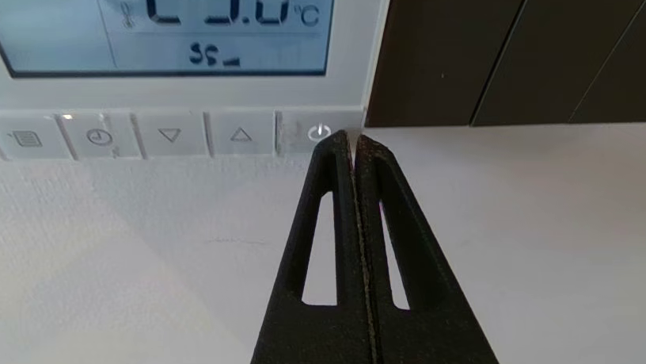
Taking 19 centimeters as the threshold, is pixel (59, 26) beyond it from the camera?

no

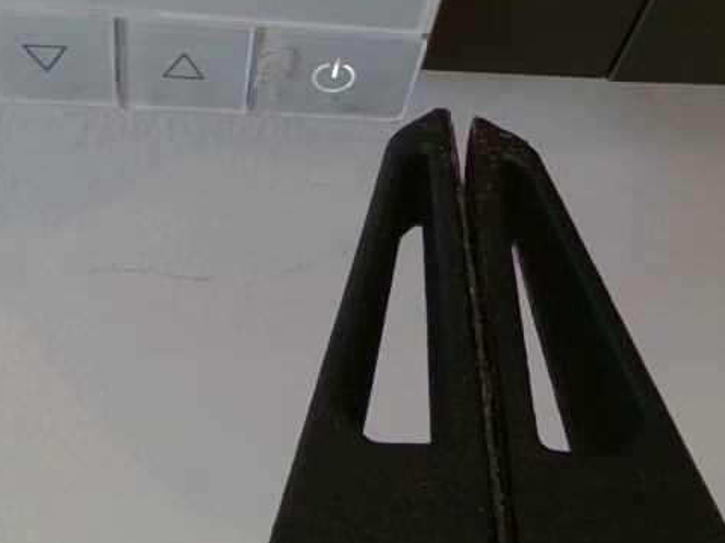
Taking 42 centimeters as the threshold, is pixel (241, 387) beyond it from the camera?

no

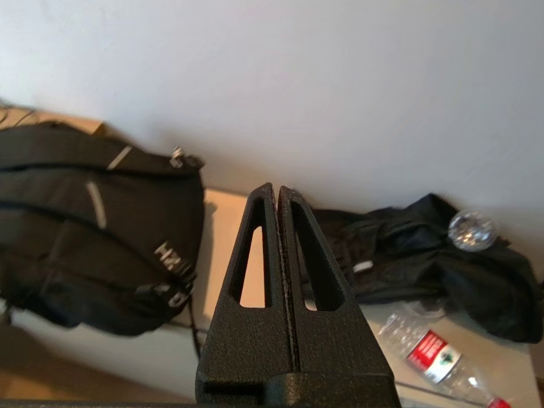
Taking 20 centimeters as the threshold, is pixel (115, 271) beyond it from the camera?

yes

